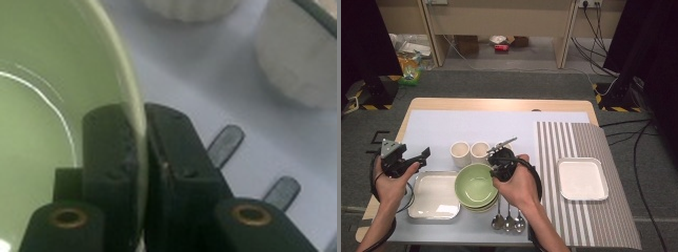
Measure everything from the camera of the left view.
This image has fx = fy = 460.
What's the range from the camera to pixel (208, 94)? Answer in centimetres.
Close to 22 centimetres.

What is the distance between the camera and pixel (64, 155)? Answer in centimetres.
I'd say 17 centimetres.

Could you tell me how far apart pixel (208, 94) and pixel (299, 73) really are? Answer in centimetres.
Just about 4 centimetres.

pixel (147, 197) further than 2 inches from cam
yes

